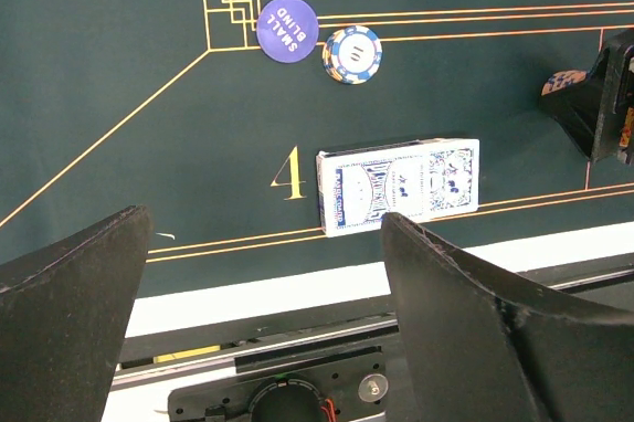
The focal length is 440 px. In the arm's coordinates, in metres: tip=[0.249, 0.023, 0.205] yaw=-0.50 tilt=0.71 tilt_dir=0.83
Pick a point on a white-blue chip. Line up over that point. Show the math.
White-blue chip: pixel (355, 56)
Where the gripper would land: (223, 142)
Gap right in the image ~ 0.097 m
Gap up in the image ~ 0.066 m
Image right, in the arm's axes = (cos(yaw), sin(yaw)) = (cos(-0.50), sin(-0.50)) = (0.878, -0.479)
Image up, in the arm's axes = (-sin(yaw), cos(yaw)) = (0.479, 0.878)
Move = gap right * image right + gap up * image up = 0.097 * (0.878, -0.479) + 0.066 * (0.479, 0.878) = (0.117, 0.011) m
Target = tip + move = (0.249, 0.023) + (0.117, 0.011) = (0.366, 0.034) m
Length of the move = sqrt(0.117**2 + 0.011**2) = 0.118 m
Lined up to begin with (within 0.02 m)? 0.118 >= 0.02, so no
